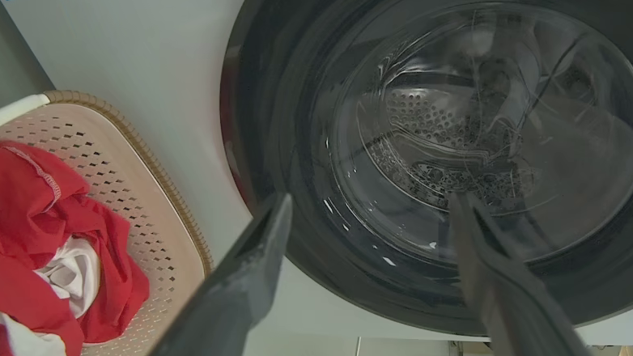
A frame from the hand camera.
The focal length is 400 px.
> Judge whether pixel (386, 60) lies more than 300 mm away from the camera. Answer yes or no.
Yes.
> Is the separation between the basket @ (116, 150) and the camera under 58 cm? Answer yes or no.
Yes.
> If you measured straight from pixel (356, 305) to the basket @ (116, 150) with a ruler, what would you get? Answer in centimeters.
35.5 cm.
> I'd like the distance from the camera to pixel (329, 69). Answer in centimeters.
36.2 cm.
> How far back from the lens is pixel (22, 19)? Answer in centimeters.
44.6 cm.
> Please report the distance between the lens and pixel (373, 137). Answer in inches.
16.5 in.
